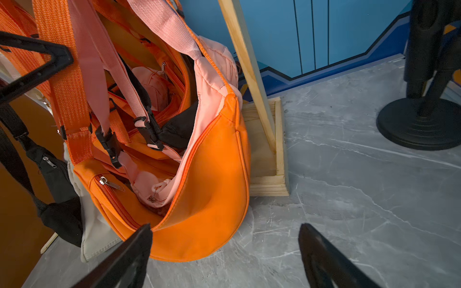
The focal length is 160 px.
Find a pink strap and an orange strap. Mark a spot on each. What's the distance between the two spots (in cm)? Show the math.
Pink strap: at (156, 13), depth ≈ 20.5 cm
Orange strap: at (51, 10), depth ≈ 15.0 cm
Difference in the image plane ≈ 8.3 cm
Depth difference = 20.5 - 15.0 = 5.5 cm
Distance = √(difference in the image plane² + depth difference²) = √(8.3² + 5.5²) = 10.0 cm
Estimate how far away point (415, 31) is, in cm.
22.1
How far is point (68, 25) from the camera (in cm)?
15.9
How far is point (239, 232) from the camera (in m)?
0.321
